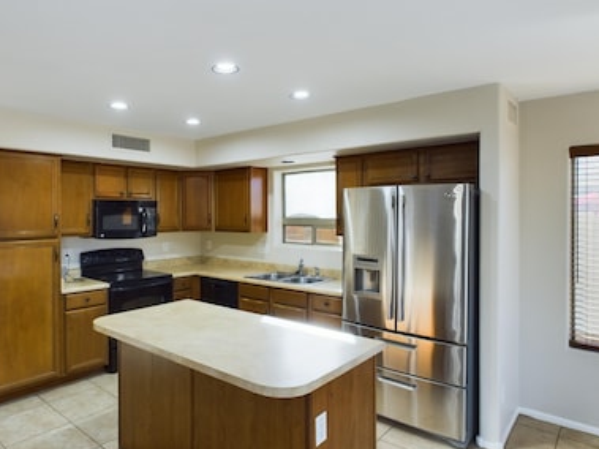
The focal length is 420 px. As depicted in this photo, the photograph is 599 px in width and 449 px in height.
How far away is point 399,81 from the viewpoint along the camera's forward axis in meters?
2.91

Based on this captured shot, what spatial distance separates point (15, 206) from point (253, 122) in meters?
2.24

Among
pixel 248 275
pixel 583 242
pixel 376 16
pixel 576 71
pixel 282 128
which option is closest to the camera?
pixel 376 16

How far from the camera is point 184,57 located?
2.27 metres

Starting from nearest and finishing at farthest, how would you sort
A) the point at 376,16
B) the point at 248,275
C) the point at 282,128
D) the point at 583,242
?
the point at 376,16, the point at 583,242, the point at 282,128, the point at 248,275

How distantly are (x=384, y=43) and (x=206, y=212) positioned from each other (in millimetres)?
3527

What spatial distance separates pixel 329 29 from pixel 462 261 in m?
1.79

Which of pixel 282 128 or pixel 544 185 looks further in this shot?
pixel 282 128

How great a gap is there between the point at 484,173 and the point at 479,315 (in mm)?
976

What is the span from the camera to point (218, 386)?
2083mm

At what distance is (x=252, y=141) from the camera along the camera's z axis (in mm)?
4383

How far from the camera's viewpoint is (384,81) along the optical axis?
9.50 ft

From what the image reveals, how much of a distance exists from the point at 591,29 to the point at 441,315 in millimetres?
1814

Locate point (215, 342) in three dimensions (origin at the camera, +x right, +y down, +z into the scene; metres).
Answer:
(-0.45, 0.61, 2.16)

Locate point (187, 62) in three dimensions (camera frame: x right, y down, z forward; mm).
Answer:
(-655, -926, 2345)

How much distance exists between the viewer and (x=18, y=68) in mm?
2282

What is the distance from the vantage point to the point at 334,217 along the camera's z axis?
15.5 feet

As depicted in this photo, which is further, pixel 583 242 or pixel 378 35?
pixel 583 242

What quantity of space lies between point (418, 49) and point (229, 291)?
10.4ft

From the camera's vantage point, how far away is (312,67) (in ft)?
8.34

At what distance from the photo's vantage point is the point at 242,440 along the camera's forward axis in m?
2.00

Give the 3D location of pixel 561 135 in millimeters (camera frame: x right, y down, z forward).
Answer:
(1884, -657, 3427)
